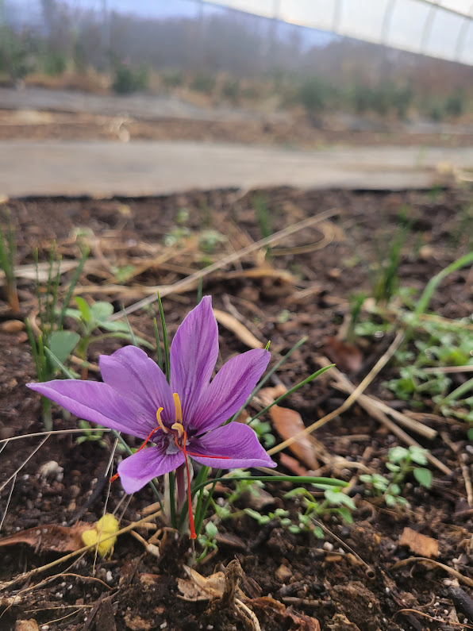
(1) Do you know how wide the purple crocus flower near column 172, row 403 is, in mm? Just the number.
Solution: 58
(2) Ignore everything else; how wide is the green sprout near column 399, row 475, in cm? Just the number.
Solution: 1.9
